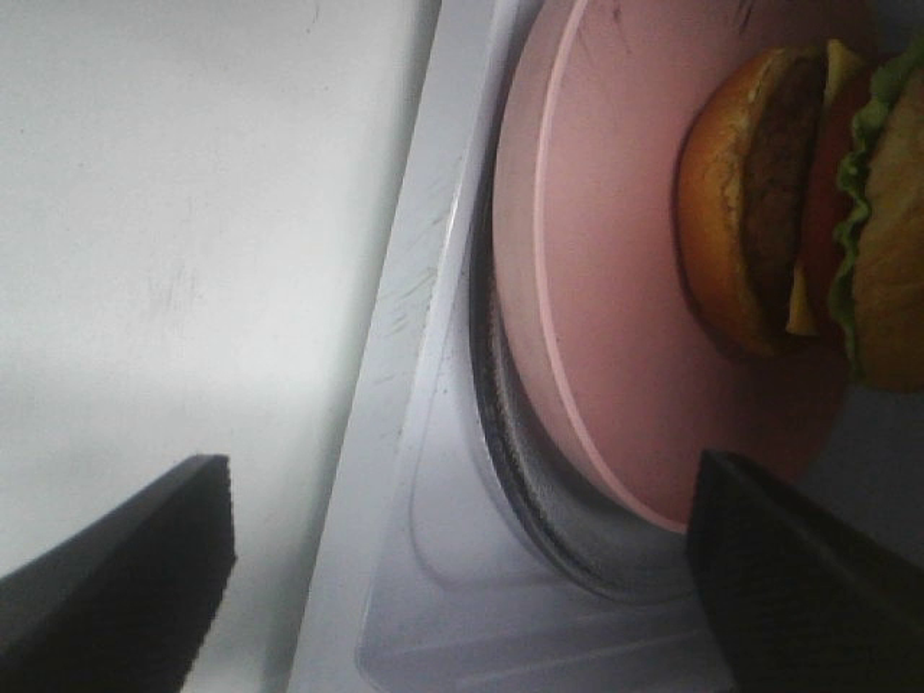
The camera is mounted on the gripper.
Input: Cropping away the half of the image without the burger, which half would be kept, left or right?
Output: right
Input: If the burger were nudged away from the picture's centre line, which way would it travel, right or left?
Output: right
